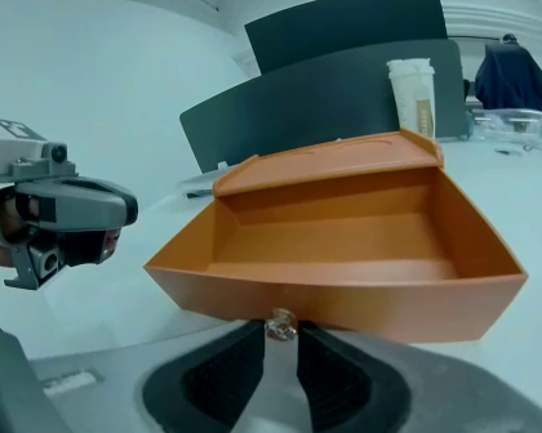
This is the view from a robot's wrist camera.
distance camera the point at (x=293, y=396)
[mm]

approx. 91 millimeters

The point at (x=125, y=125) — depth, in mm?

approx. 1174 millimeters

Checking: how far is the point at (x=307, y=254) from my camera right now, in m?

approx. 0.189 meters

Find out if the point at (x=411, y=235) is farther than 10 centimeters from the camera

yep

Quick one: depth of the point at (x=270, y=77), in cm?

approx. 45.4 centimeters

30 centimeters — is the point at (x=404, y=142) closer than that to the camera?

yep

